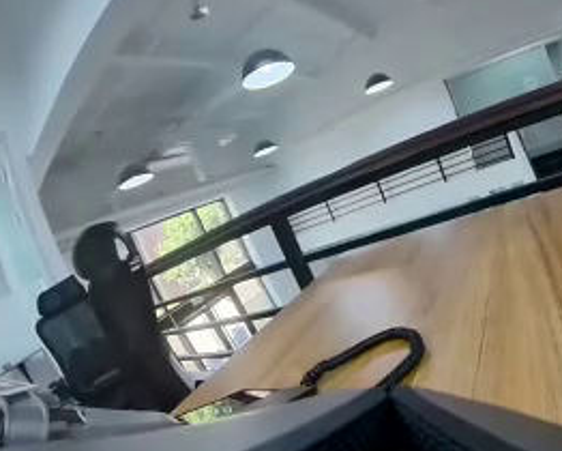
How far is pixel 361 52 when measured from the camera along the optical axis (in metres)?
5.325

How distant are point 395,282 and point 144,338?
3.054 ft

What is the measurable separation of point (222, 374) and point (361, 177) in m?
0.625

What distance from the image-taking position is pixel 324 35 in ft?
15.966

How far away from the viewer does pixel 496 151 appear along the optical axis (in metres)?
4.831

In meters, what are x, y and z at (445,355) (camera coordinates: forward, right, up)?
(0.274, 0.152, -0.129)

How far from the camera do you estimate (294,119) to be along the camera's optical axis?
252.06 inches

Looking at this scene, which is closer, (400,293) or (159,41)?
(400,293)

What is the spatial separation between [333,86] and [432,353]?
6196mm

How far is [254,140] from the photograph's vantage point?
6742 mm

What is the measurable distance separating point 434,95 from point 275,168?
3559mm

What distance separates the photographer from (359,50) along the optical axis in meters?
5.326

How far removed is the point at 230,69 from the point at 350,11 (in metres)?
2.039

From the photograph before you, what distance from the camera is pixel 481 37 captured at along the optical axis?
4.254 meters

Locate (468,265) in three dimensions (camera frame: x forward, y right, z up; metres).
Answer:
(0.422, 0.273, -0.061)

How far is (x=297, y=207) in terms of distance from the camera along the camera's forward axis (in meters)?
1.074

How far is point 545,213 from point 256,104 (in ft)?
19.775

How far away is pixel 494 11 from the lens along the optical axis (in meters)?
3.918

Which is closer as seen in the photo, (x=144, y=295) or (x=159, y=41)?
(x=144, y=295)

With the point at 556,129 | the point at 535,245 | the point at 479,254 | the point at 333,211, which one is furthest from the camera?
the point at 333,211

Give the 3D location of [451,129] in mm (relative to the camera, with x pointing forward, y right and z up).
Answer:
(700, 405, 241)

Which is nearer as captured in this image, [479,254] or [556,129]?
[479,254]

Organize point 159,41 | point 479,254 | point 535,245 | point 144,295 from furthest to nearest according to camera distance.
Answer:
point 159,41 → point 144,295 → point 479,254 → point 535,245
